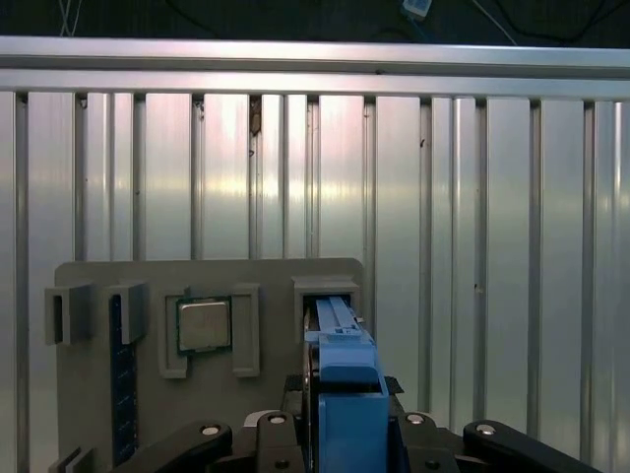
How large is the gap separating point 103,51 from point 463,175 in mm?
264

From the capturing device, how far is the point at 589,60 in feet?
0.91

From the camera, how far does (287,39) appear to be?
3.616ft

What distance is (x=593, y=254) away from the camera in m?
0.28

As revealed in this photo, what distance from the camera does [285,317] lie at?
0.26 meters

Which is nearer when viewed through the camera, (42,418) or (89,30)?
(42,418)

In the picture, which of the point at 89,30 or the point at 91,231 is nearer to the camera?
the point at 91,231

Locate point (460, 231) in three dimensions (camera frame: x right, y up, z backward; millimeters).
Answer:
(104, 8, -277)

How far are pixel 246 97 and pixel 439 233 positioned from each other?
0.542 feet

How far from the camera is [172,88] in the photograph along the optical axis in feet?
0.88

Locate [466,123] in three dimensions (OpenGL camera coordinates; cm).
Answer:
(10.9, 8.5, -27.7)

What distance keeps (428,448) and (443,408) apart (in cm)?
20.3

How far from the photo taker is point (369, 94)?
273 mm

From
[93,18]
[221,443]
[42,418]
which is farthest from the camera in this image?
[93,18]

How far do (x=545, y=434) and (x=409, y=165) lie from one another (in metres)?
0.22

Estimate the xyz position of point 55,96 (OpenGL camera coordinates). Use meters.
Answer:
(-0.177, 0.100, -0.265)

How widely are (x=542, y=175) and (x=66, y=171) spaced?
336mm

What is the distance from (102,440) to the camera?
0.851ft

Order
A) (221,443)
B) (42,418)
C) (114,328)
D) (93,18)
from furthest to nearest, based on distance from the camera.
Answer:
1. (93,18)
2. (42,418)
3. (114,328)
4. (221,443)

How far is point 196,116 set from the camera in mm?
274

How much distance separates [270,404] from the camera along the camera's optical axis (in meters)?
0.26

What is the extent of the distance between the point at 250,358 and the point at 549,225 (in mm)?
231

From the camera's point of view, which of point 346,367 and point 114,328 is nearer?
point 346,367
